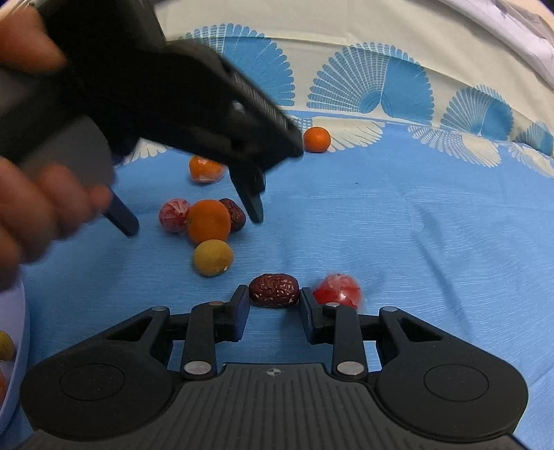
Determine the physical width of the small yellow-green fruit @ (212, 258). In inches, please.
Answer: roughly 1.1 in
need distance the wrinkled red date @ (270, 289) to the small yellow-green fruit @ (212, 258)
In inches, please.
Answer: 2.1 in or so.
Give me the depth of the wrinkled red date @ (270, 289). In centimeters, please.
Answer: The depth is 14.1 cm.
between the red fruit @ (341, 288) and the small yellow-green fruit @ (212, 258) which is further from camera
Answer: The more distant is the small yellow-green fruit.
